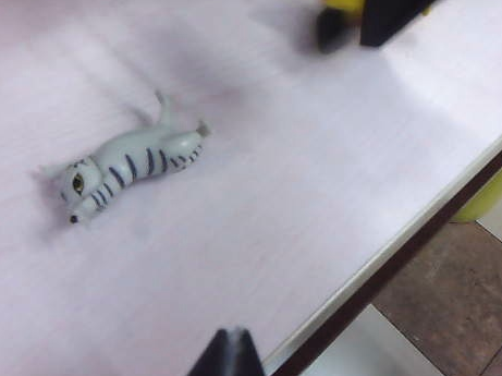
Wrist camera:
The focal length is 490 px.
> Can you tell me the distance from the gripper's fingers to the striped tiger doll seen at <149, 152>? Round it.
9cm
